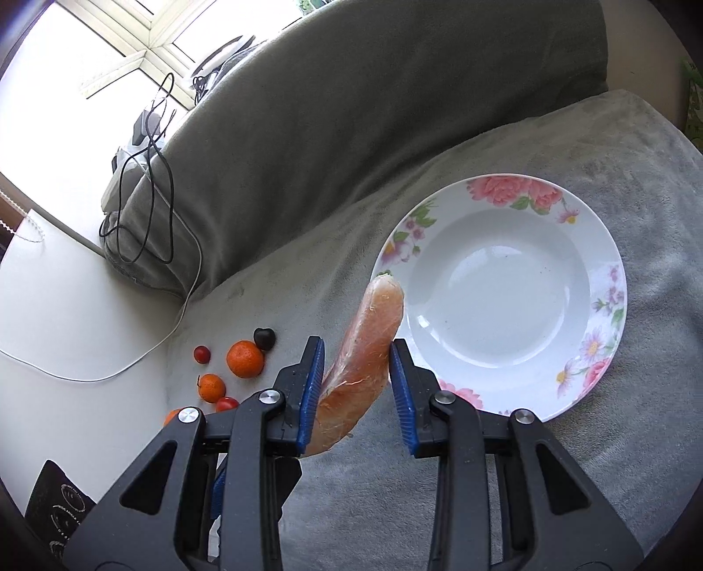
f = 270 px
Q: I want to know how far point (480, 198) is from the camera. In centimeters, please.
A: It's about 18.9 cm away.
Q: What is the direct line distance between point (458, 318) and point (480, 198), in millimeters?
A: My estimate is 95 mm.
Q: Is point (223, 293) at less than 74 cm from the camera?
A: Yes.
